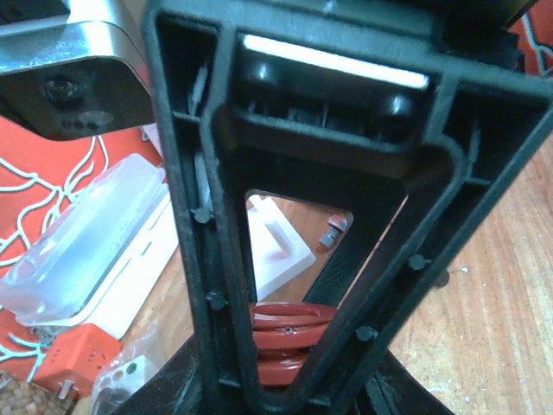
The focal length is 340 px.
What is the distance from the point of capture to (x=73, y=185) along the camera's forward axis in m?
0.61

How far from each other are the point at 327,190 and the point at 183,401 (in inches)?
2.64

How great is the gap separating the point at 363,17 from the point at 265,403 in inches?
2.65

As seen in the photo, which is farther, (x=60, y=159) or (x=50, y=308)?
(x=60, y=159)

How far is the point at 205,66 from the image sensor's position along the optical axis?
0.05m

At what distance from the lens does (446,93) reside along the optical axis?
50 mm

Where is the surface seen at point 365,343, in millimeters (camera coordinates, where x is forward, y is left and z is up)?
(60, -15, -24)

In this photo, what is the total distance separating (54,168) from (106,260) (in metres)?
0.26

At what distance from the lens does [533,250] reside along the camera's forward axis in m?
0.28

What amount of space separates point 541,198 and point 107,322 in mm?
507

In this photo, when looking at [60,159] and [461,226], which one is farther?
[60,159]

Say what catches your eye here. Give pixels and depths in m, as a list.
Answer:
- spring [285,333]: 0.085 m

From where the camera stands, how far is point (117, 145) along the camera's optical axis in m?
0.70

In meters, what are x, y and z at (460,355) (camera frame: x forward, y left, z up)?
(0.247, -0.132, -0.107)

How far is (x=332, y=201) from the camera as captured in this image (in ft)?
0.34

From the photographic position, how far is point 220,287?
2.42 inches

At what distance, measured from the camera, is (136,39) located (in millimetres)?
91

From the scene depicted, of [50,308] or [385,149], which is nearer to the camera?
[385,149]
